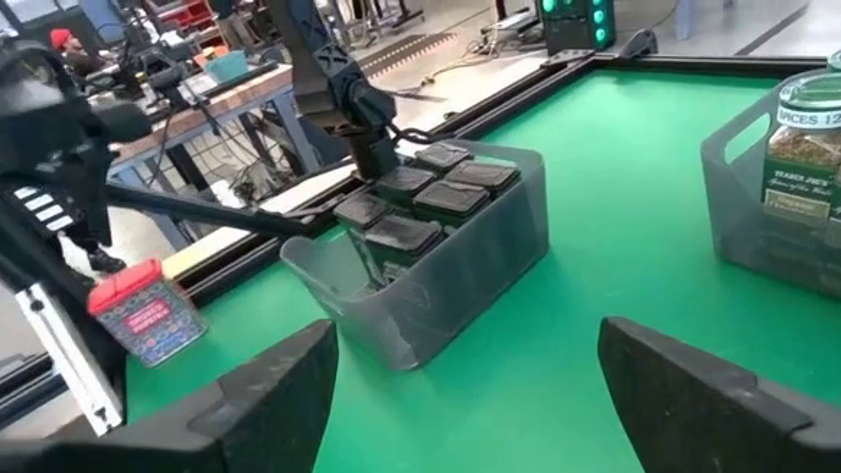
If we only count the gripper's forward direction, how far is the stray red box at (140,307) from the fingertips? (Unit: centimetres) 28.5
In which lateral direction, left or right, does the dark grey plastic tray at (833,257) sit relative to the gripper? right
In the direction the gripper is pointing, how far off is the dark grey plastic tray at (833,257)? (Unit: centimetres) 15.2
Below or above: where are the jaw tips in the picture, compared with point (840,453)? above
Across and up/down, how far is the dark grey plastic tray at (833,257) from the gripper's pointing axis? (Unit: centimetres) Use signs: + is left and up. [-21.6, -3.6]
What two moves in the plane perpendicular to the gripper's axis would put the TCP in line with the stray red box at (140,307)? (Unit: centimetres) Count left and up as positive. [28.1, -13.4]
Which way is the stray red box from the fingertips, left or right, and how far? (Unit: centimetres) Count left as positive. 28.1
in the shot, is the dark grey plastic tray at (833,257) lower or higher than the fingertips higher
